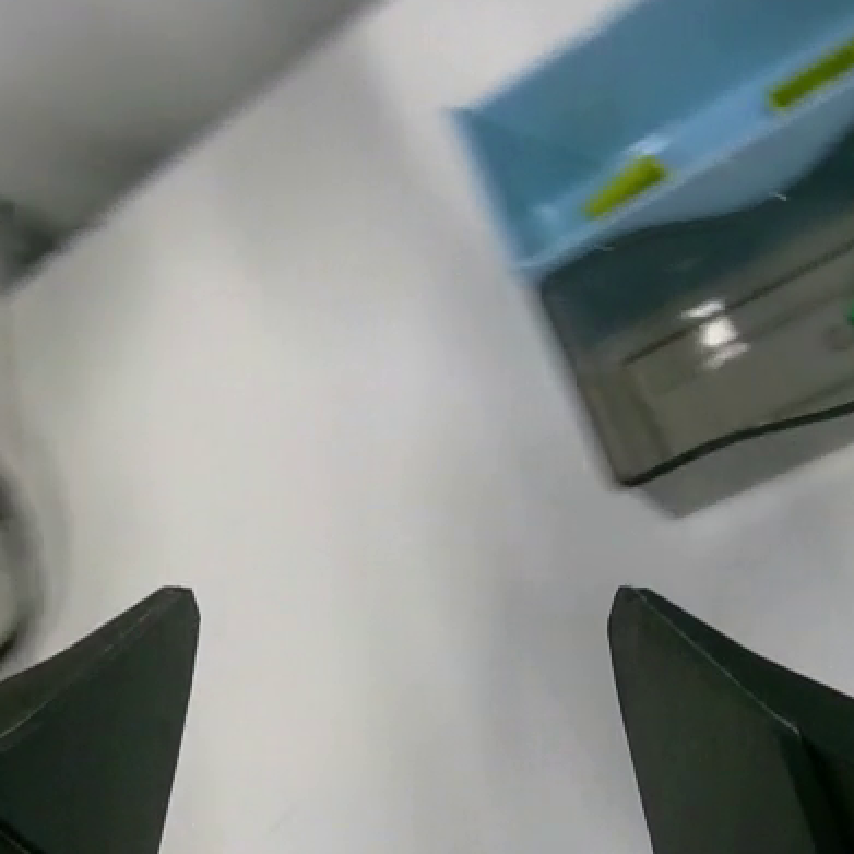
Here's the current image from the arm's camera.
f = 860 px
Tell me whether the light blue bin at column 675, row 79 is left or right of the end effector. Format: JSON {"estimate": "right"}
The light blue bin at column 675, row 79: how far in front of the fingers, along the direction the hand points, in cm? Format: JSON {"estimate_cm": 23.6}
